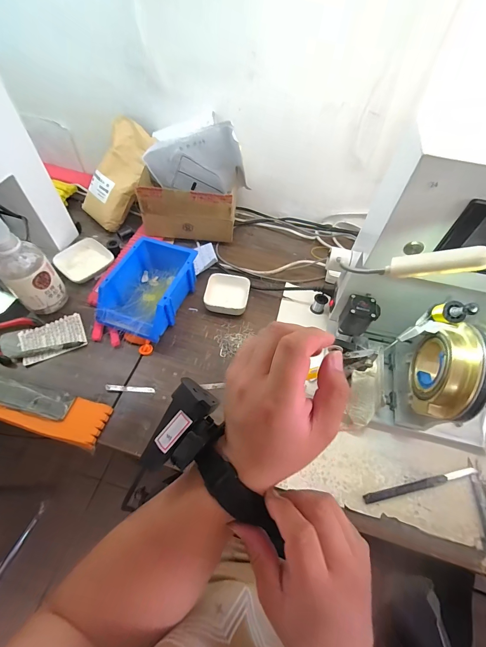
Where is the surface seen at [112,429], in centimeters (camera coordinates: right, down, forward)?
(-20.0, 16.2, 47.0)

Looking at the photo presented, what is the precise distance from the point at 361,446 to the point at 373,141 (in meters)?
0.54

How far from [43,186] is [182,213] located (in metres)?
0.25

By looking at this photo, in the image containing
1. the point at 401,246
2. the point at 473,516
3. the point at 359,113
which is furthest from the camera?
the point at 359,113

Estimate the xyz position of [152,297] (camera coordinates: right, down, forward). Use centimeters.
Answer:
(-17.9, -5.1, 60.4)

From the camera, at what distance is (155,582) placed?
0.25 meters

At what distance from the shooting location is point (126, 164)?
27.43 inches

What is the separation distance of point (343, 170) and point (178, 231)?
0.37m

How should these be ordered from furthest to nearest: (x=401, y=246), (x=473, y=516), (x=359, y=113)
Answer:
(x=359, y=113) > (x=473, y=516) > (x=401, y=246)

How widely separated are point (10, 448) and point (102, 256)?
751 millimetres

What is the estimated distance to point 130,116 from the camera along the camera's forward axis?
26.07 inches

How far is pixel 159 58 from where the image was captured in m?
0.57

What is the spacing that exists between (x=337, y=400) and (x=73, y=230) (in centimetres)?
67.5

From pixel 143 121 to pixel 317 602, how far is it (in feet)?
2.70

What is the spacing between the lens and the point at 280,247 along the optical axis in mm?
720

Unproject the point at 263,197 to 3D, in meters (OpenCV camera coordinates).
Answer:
(0.051, -0.309, 0.755)

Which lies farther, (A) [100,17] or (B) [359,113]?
(A) [100,17]

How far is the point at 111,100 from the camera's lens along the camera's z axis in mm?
769

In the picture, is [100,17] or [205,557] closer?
[205,557]

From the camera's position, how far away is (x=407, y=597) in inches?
9.07

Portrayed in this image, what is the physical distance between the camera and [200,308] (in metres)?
0.60

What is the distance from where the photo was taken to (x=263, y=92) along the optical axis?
0.58 m

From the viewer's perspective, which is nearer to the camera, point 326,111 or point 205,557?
point 205,557
